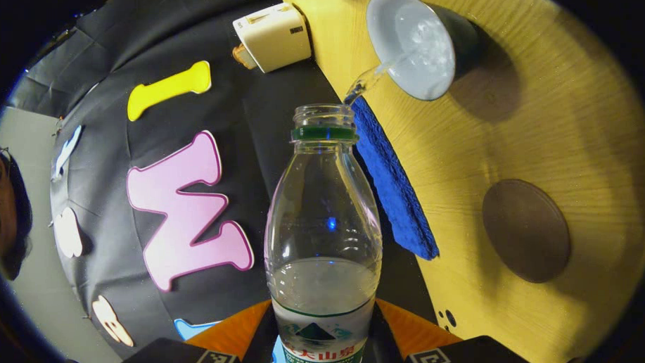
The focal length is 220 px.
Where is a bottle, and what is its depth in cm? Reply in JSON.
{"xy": [324, 233], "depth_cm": 9.5}
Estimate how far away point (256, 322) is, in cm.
10.7
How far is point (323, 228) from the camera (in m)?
0.095
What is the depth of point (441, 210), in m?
0.251
